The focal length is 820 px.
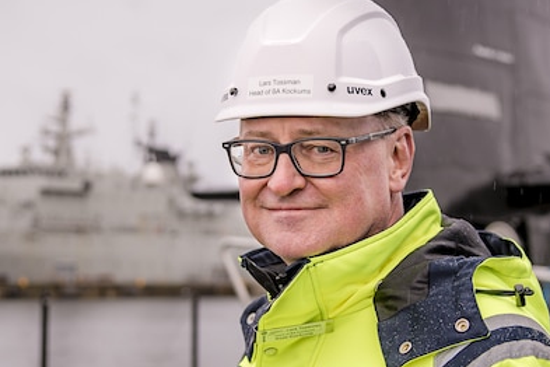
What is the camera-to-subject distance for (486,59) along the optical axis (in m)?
5.70

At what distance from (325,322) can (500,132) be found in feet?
15.2

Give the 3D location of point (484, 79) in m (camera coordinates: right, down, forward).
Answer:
(1.43, -0.71, 5.68)

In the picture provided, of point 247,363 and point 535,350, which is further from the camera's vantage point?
point 247,363

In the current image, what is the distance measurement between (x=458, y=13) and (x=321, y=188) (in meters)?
4.42

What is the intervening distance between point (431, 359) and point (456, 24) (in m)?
4.63

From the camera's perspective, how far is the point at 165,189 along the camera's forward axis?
138 feet

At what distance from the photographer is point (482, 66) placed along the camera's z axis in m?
5.67

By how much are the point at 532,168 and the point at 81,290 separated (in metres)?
37.5

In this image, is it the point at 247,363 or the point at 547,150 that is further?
the point at 547,150

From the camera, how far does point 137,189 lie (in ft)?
135

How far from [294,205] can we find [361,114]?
0.20m

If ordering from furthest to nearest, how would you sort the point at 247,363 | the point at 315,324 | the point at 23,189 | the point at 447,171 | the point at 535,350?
the point at 23,189, the point at 447,171, the point at 247,363, the point at 315,324, the point at 535,350

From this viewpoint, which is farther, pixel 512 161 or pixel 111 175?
pixel 111 175

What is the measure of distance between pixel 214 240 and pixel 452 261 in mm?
42829

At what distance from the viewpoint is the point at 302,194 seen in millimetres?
1478

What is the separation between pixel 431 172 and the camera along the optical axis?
17.8ft

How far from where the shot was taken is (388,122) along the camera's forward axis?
1.54m

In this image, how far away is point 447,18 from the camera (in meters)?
5.54

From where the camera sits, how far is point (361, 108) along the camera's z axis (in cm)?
146

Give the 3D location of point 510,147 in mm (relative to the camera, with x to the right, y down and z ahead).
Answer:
(1634, -246, 5793)

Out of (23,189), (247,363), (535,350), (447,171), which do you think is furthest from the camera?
(23,189)

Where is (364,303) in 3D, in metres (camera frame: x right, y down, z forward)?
(0.15, 0.21, 1.40)
